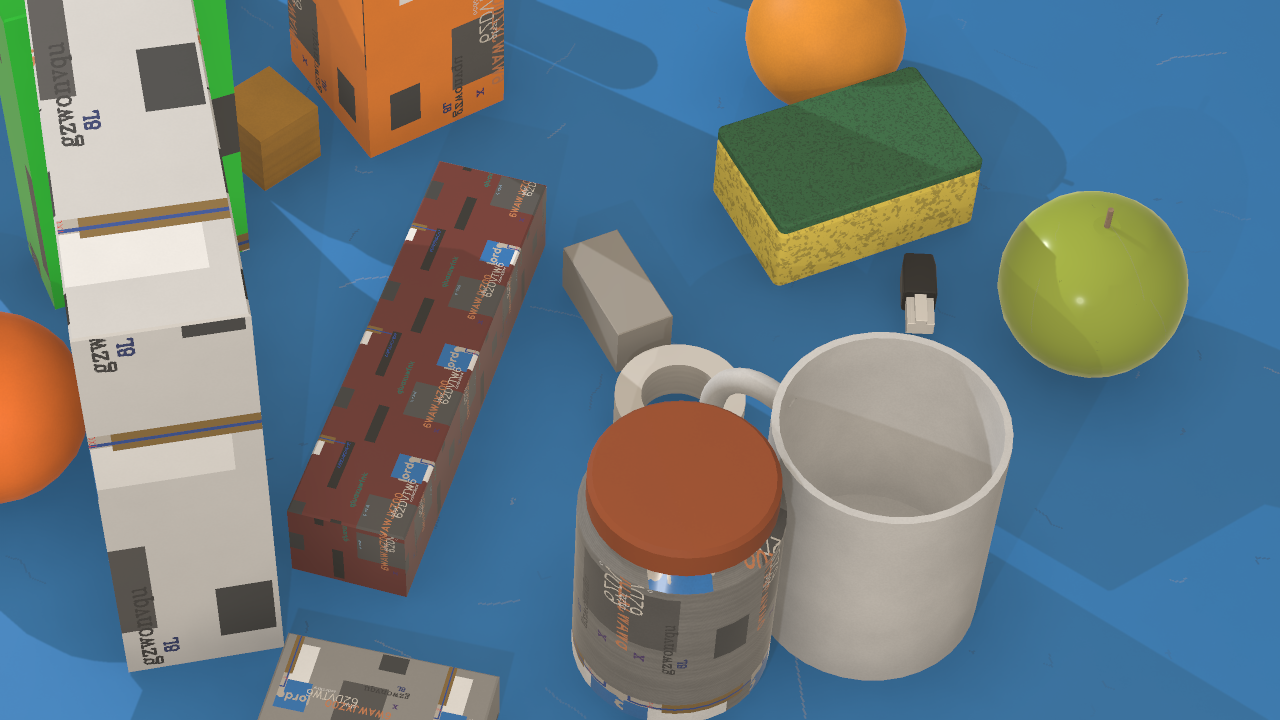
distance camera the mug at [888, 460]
1155 millimeters

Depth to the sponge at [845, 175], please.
1235 millimeters

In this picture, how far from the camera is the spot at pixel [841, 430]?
1138 millimeters

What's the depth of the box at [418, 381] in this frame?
1156 millimeters

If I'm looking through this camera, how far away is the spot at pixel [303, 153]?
1274 millimeters

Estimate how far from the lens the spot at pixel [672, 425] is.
1055 millimeters

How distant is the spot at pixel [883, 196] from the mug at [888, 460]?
133 millimeters

